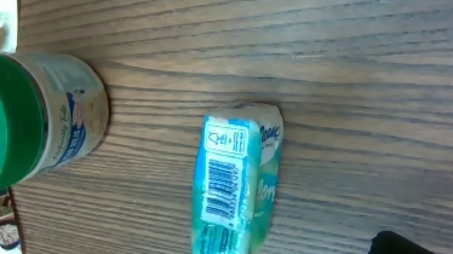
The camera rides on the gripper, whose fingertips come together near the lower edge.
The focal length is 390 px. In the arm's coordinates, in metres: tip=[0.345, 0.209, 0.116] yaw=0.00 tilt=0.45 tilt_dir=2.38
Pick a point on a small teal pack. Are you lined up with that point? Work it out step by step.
Small teal pack: pixel (235, 191)
Where the gripper would land: (238, 171)
Gap right in the picture ≈ -0.001 m
Gap up in the picture ≈ -0.010 m
Picture right, in the arm's axes = (cos(yaw), sin(yaw)) = (cos(0.00), sin(0.00)) = (1.000, 0.000)
Picture up, in the arm's axes = (-sin(yaw), cos(yaw)) = (0.000, 1.000)
Move = gap right × picture right + gap up × picture up = -0.001 × (1.000, 0.000) + (-0.010) × (0.000, 1.000) = (-0.001, -0.010) m
Target = tip + move = (0.345, 0.209) + (-0.001, -0.010) = (0.344, 0.199) m
Distance to move = √((-0.001)² + (-0.010)²) = 0.010 m
Lined up (within 0.02 m)? 0.010 < 0.02, so yes
